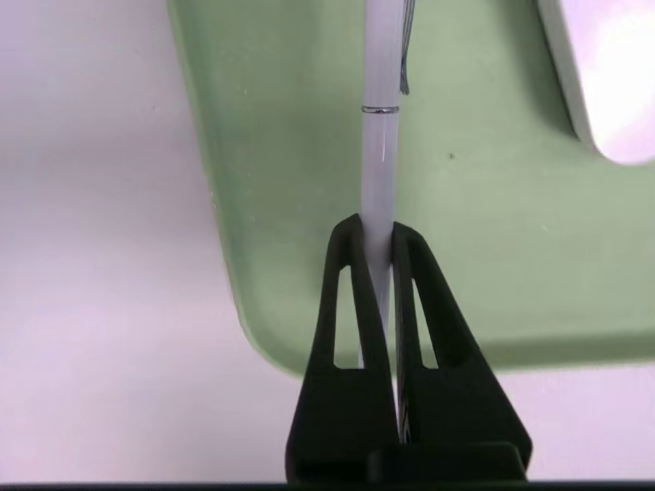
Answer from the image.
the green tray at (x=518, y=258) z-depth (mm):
171
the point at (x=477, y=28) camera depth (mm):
146
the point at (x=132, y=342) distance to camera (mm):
207
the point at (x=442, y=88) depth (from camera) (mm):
154
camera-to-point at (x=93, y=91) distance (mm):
171
